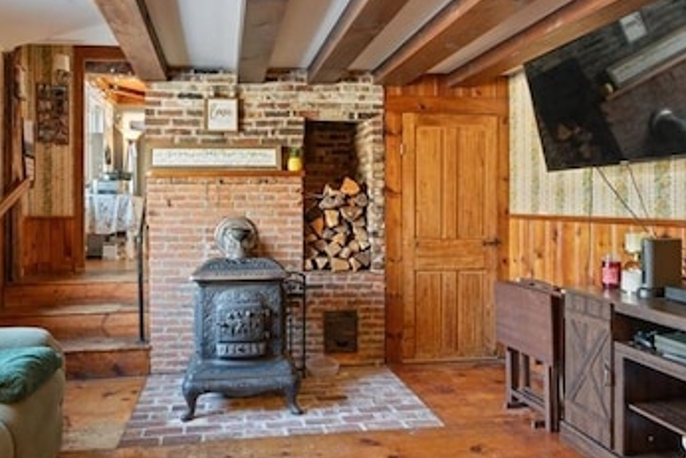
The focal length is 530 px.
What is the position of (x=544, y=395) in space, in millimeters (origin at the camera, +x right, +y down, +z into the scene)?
(1125, 949, 3187)

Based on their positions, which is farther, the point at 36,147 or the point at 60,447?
the point at 36,147

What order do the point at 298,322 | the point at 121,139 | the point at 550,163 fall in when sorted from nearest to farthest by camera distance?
the point at 550,163 < the point at 298,322 < the point at 121,139

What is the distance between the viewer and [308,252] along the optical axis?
13.8 feet

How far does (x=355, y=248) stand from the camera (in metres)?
4.22

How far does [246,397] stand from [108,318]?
1.38 m

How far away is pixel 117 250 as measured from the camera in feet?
21.2

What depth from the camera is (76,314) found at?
12.7 feet

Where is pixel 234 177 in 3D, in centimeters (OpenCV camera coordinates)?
(-83, -39, 395)

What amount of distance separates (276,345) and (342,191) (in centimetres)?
143

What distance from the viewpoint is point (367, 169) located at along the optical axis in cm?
426

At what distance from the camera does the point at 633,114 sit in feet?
8.73

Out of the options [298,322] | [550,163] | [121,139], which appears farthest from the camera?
[121,139]

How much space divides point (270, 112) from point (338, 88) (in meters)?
0.56

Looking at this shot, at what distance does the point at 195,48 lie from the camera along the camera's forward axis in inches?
137

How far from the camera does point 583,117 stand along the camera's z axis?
298 cm

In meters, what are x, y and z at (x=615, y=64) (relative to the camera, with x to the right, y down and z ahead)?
(1.25, -0.77, 2.62)

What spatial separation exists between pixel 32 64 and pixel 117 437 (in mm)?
3500

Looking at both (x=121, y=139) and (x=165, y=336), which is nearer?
(x=165, y=336)

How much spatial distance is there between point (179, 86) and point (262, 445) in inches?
103

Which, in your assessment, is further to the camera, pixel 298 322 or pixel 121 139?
pixel 121 139

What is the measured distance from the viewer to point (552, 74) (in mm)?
3022

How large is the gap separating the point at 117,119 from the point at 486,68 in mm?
7027
